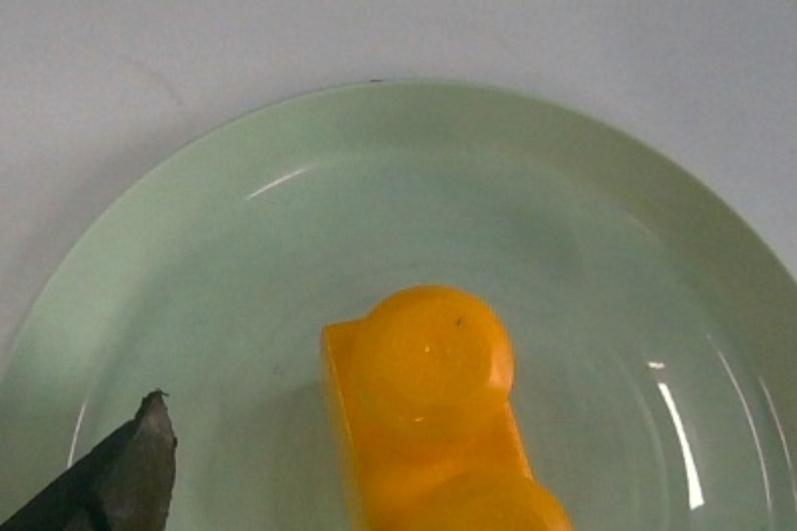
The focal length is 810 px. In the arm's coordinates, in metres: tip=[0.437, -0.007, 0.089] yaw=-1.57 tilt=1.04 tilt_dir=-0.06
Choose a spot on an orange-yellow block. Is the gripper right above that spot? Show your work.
Orange-yellow block: pixel (450, 482)
Going straight down, the gripper lands at: (472, 497)
Error right in the picture ≈ -0.003 m
Error up in the picture ≈ 0.004 m
Picture right, in the arm's axes = (cos(yaw), sin(yaw)) = (cos(-1.57), sin(-1.57)) = (0.001, -1.000)
Picture up, in the arm's axes = (-sin(yaw), cos(yaw)) = (1.000, 0.001)
Move = error right * picture right + error up * picture up = -0.003 * (0.001, -1.000) + 0.004 * (1.000, 0.001) = (0.004, 0.003) m
Goal = tip + move = (0.437, -0.007) + (0.004, 0.003) = (0.441, -0.004) m
Length of the move = sqrt(0.004^2 + 0.003^2) = 0.005 m
Lined up (within 0.02 m)? 0.005 < 0.02, so yes
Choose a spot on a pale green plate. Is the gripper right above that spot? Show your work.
Pale green plate: pixel (170, 270)
Going straight down, the gripper lands at: (472, 497)
Error right in the picture ≈ -0.060 m
Error up in the picture ≈ 0.061 m
Picture right, in the arm's axes = (cos(yaw), sin(yaw)) = (cos(-1.57), sin(-1.57)) = (0.001, -1.000)
Picture up, in the arm's axes = (-sin(yaw), cos(yaw)) = (1.000, 0.001)
Move = error right * picture right + error up * picture up = -0.060 * (0.001, -1.000) + 0.061 * (1.000, 0.001) = (0.061, 0.060) m
Goal = tip + move = (0.437, -0.007) + (0.061, 0.060) = (0.498, 0.053) m
Length of the move = sqrt(0.061^2 + 0.060^2) = 0.086 m
Lined up (within 0.02 m)? 0.086 >= 0.02, so no
